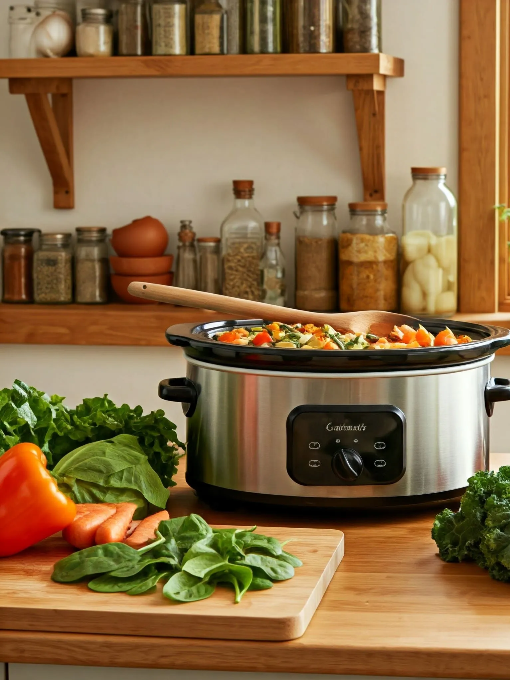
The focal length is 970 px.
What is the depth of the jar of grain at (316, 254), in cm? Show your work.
Edge pixels: (316, 196), (316, 311)
Actual span ≈ 31.4 cm
Span in pixels = 311 - 196 = 115 px
Distance = focal length * actual span / span in pixels = 970 * 31.4 / 115 = 264.9 cm
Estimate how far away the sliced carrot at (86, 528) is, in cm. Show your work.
Edge pixels: (105, 503), (75, 546)
Actual span ≈ 5.7 cm
Span in pixels = sqrt((105 - 75)^2 + (546 - 503)^2) = 52 px
Distance = focal length * actual span / span in pixels = 970 * 5.7 / 52 = 106.3 cm
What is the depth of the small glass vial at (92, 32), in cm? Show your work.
Edge pixels: (94, 7), (94, 56)
Actual span ≈ 13.0 cm
Span in pixels = 56 - 7 = 49 px
Distance = focal length * actual span / span in pixels = 970 * 13.0 / 49 = 257.3 cm
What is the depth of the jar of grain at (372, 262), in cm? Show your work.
Edge pixels: (368, 201), (368, 309)
Actual span ≈ 28.9 cm
Span in pixels = 309 - 201 = 108 px
Distance = focal length * actual span / span in pixels = 970 * 28.9 / 108 = 259.6 cm
